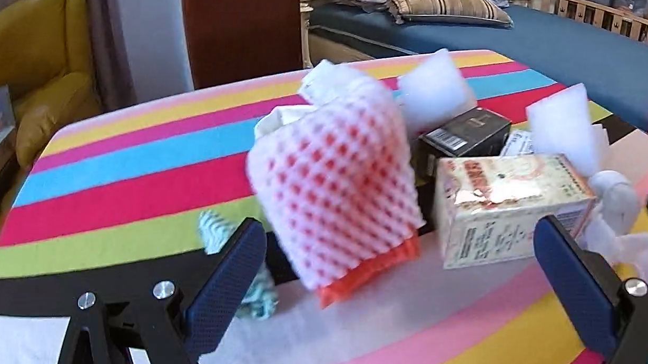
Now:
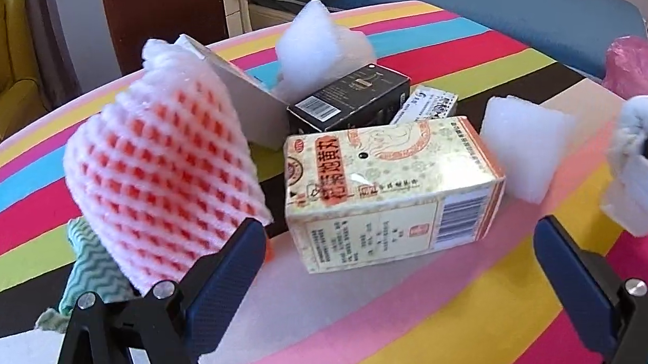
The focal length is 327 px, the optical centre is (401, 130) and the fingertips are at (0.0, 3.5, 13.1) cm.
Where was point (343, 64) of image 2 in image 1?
[462, 106]
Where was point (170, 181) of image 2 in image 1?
[354, 186]
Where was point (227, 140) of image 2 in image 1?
[403, 158]
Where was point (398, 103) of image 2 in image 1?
[502, 140]
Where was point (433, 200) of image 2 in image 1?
[553, 209]
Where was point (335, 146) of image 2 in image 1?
[479, 168]
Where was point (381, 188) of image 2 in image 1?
[519, 199]
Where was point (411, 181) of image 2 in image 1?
[538, 195]
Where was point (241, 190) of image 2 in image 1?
[405, 196]
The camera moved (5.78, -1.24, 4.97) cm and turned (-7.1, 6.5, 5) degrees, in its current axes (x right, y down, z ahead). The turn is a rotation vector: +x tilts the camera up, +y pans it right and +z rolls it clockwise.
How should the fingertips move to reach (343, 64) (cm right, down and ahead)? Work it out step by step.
In image 1: (462, 106)
Lens distortion: small
With the camera's turn undone = (462, 106) rotated by (7.1, -6.5, -5) degrees = (421, 62)
Disparity in x = 421 - 343 = 78 px
Pixels from centre = 421 - 401 = 20 px
Depth = (focal length * move right - pixels from centre * move ahead) / disparity = (327 * 5.78 - 20 * 4.97) / 78 = (1890.06 - 99.4) / 78 = 1790.66 / 78 = 23.0 cm
Right of the camera ≈ -4.2 cm
Down from the camera ≈ -4.8 cm
From the fingertips = (right, down, depth) - fingertips = (-4.2, -4.8, 23.0) - (0.0, 3.5, 13.1) = (-4.2, -8.3, 9.9) cm
Between the fingers? no
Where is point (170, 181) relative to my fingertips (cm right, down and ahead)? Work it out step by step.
In image 1: (354, 186)
Lens distortion: too large to triangulate
Estimated depth ≈ 10.8 cm
Right of the camera ≈ -9.5 cm
Down from the camera ≈ 2.1 cm
From the fingertips = (right, down, depth) - fingertips = (-9.5, 2.1, 10.8) - (0.0, 3.5, 13.1) = (-9.5, -1.4, -2.3) cm
Between the fingers? no
